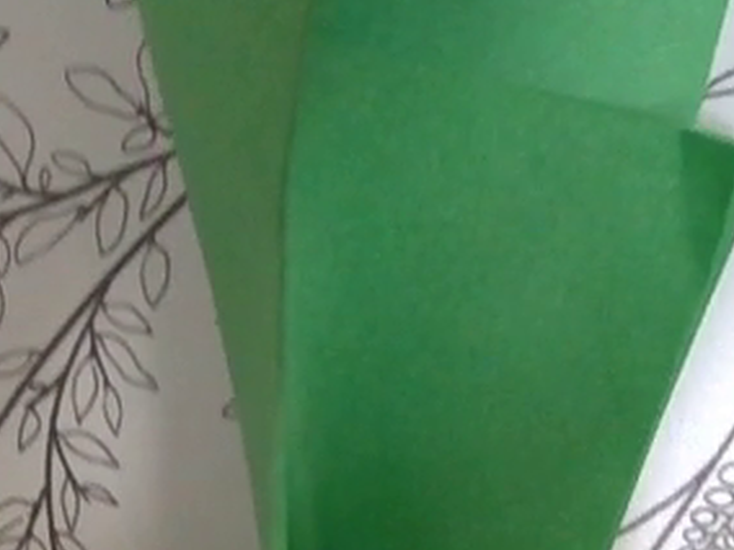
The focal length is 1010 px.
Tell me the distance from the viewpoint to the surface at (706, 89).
~0.091 m
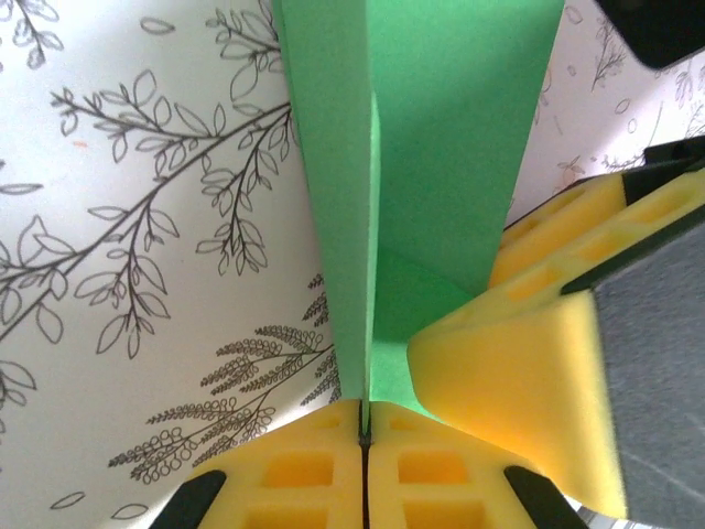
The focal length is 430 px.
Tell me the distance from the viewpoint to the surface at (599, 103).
~0.160 m
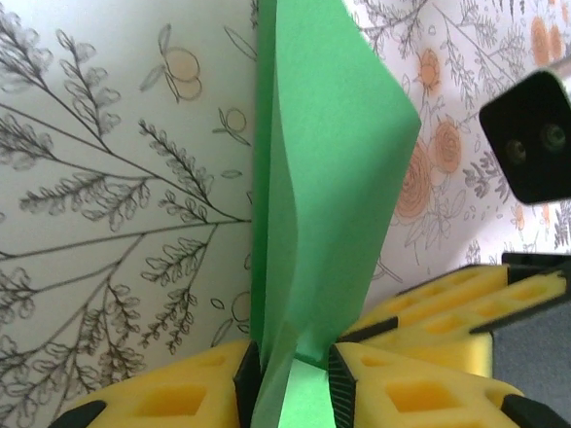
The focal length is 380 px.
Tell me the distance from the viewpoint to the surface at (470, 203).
~0.207 m
